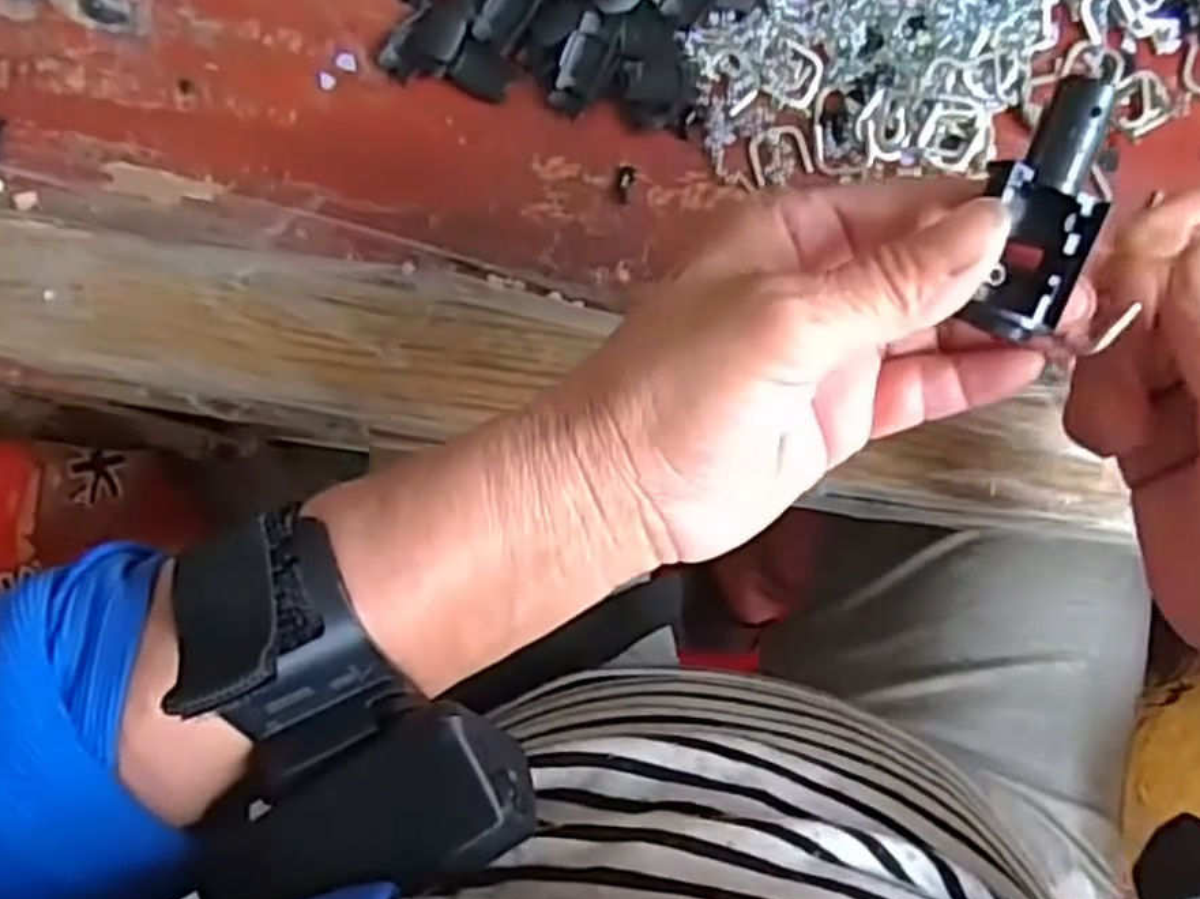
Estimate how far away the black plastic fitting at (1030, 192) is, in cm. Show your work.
Edge pixels: (1071, 76), (1018, 344)
Physical size ~ 5.9 cm
Apparent size = sqrt((1071 - 1018)**2 + (344 - 76)**2) = 273 px
Focal length ~ 1010 px
Distance = focal length * physical size / apparent size = 1010 * 5.9 / 273 = 21.8 cm
